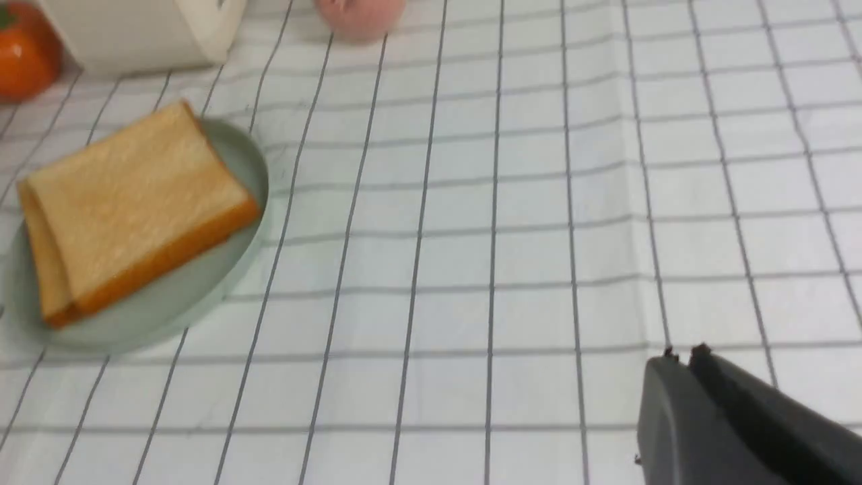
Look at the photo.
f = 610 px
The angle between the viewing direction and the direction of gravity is 36 degrees.
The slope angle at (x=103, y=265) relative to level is 12 degrees.
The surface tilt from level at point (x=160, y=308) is 2 degrees.
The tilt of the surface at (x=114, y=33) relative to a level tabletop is 86 degrees.
